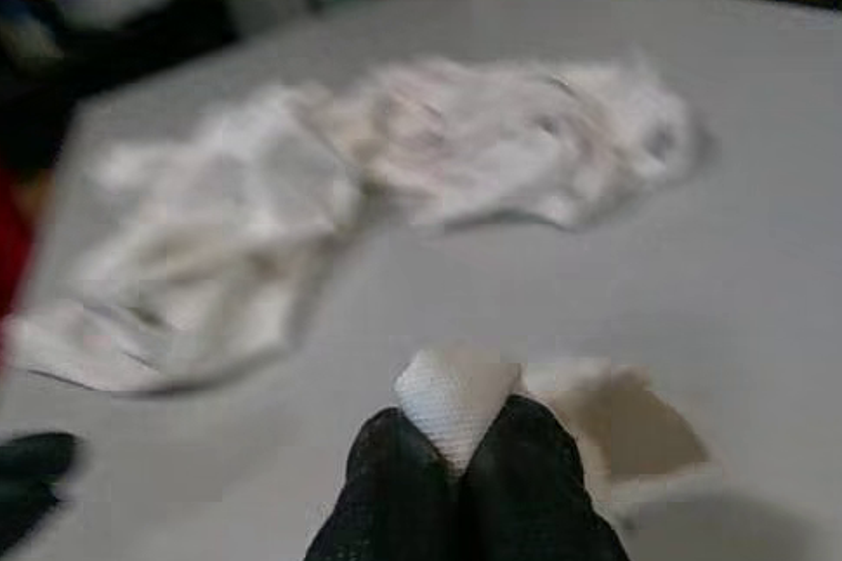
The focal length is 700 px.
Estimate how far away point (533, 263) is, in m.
0.427
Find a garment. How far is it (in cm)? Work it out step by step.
Pixel: (236, 211)
Opposite edges: (11, 328), (648, 66)
Size in the image = sqrt((648 - 11)^2 + (328 - 66)^2) = 689 px
True size: about 51.1 cm
Depth = focal length * true size / size in the image = 700 * 51.1 / 689 = 51.9 cm
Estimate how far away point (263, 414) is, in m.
0.386
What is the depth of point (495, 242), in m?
0.458
